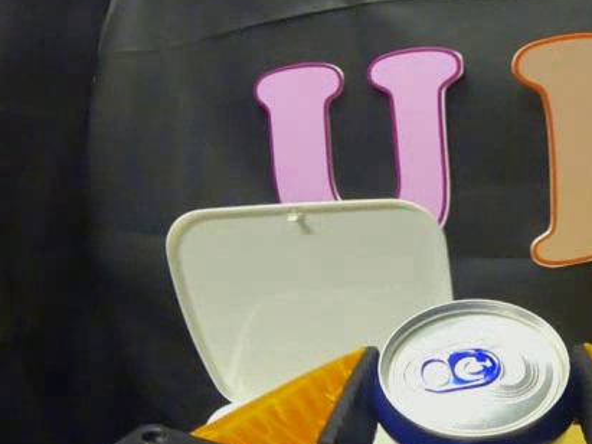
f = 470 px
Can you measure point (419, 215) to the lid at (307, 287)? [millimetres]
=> 90
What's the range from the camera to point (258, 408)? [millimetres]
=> 119
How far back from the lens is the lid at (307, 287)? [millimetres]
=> 292
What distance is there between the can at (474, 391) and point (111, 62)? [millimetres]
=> 912
